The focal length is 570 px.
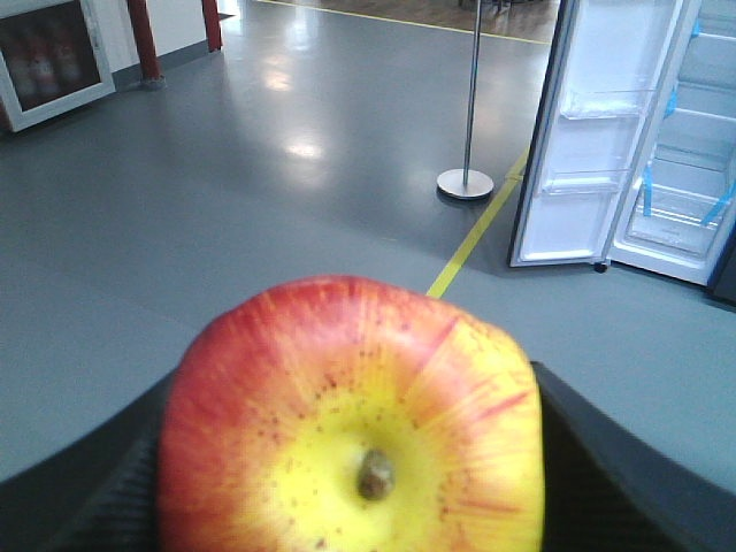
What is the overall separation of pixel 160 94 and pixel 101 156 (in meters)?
0.898

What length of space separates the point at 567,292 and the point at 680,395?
518mm

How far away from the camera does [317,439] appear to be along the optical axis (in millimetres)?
88

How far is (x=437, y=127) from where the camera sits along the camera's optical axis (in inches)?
132.10

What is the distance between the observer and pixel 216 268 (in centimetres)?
220.3

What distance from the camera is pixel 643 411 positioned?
1.662 metres

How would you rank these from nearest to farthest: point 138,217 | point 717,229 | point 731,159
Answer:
1. point 717,229
2. point 731,159
3. point 138,217

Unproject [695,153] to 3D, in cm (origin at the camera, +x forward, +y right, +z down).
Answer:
(228.5, 131.5, -41.6)

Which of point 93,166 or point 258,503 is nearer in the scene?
point 258,503

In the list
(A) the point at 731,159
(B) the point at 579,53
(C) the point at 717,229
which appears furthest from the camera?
(A) the point at 731,159

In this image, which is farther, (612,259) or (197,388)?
(612,259)

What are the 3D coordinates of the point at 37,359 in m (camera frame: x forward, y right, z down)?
(1.807, -1.036, 0.322)

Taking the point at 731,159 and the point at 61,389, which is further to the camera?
the point at 731,159

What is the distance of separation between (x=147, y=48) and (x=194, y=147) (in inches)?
40.04

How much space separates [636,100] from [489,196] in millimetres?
971

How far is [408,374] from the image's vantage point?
90 millimetres

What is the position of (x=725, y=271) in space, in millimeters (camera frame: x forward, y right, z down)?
(1974, 1240, 50)

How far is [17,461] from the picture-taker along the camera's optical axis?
4.918 feet

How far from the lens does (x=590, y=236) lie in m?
2.103

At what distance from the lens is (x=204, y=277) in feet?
7.071

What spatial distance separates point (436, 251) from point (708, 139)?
115.0cm

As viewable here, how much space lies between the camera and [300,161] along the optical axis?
296.2 centimetres
